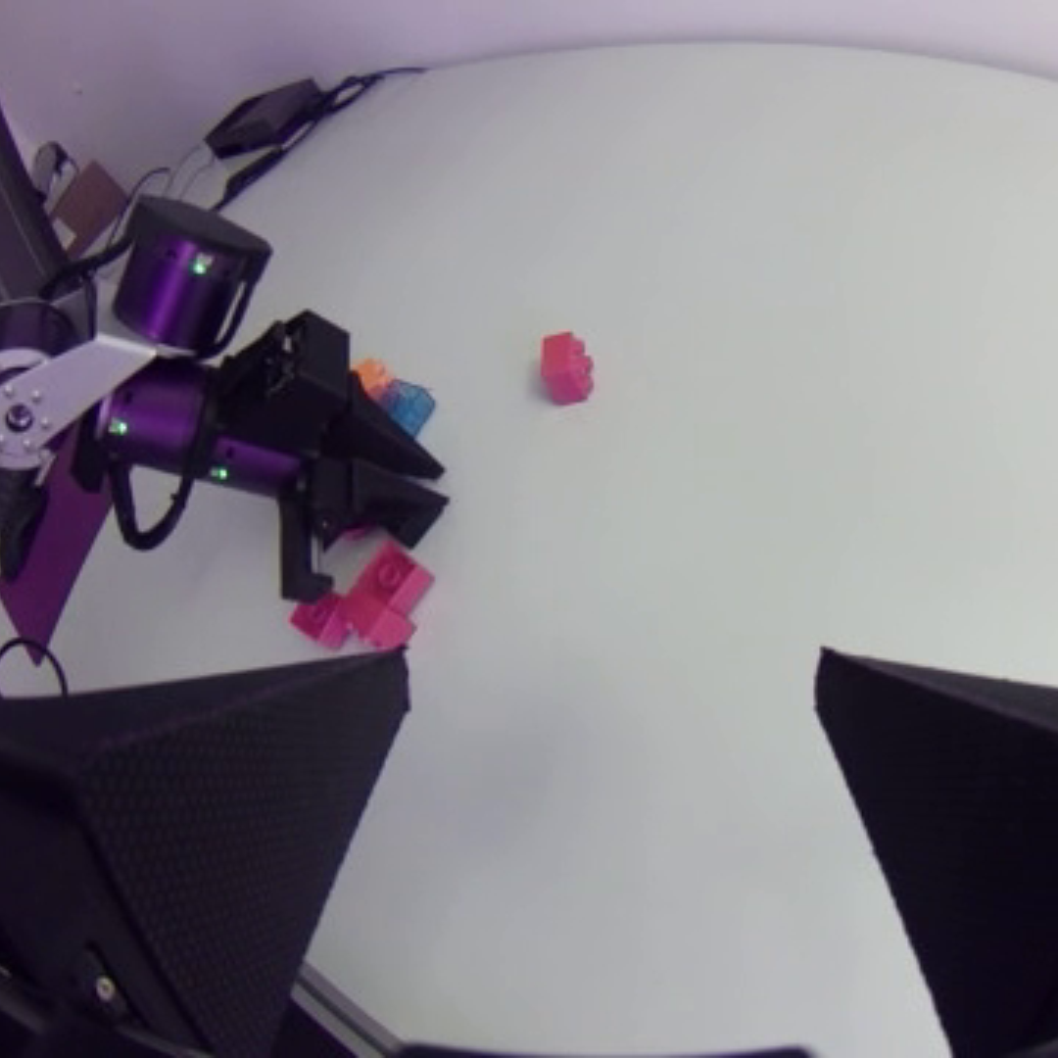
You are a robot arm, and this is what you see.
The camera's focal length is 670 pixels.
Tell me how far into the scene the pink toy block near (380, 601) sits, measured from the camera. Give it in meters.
Around 0.351 meters.
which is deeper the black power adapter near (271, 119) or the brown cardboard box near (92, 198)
The brown cardboard box.
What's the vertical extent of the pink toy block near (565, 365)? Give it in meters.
Around 0.032 meters.
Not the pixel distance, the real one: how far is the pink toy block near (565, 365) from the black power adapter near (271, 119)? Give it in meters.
Around 0.827 meters.
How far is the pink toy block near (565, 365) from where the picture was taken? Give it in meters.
Around 0.382 meters.
